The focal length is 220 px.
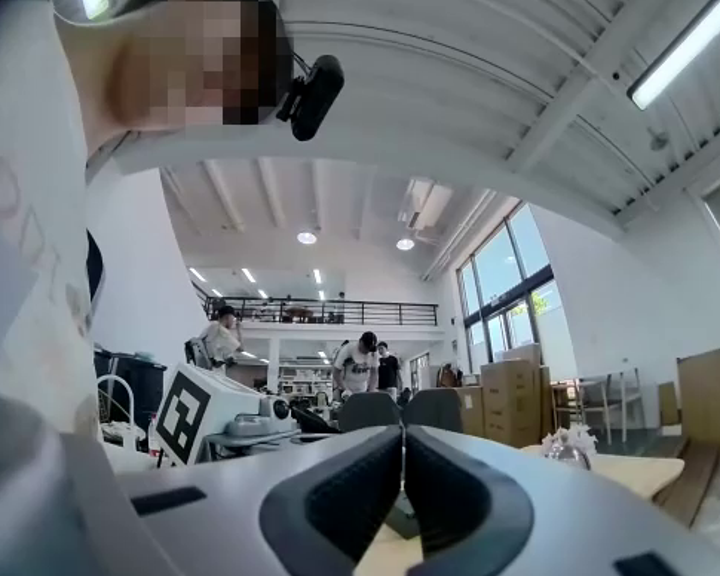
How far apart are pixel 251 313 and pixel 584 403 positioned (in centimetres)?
826.8

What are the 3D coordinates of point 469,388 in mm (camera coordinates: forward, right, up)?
(2749, 1552, -1435)

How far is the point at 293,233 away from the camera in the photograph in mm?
7528

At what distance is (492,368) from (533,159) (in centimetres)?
241.2

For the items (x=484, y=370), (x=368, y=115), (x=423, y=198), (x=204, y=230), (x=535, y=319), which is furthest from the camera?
(x=204, y=230)

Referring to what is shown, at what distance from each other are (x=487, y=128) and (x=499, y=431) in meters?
3.23

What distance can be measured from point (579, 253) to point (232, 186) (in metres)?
8.18

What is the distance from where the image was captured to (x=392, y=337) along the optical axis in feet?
21.46

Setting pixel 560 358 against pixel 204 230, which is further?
pixel 204 230

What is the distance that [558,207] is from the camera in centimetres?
166.0

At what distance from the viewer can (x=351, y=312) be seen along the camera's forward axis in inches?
269.47

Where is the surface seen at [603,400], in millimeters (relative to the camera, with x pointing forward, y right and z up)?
(1442, 2758, -1239)

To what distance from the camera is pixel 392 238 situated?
7.16 metres

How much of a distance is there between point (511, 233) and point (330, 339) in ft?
18.33

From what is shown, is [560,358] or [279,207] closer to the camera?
[560,358]

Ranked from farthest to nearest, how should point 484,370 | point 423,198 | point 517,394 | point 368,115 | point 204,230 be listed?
1. point 204,230
2. point 423,198
3. point 484,370
4. point 517,394
5. point 368,115

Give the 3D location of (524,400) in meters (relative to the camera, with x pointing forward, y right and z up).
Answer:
(2.038, 1.968, -1.344)

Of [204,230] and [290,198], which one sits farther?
[204,230]

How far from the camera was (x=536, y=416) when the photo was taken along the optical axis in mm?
1957

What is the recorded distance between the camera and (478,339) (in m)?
5.41

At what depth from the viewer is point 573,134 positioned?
1.20 meters

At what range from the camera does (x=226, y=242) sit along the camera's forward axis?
7.33 metres

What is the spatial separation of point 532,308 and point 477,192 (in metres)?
2.96
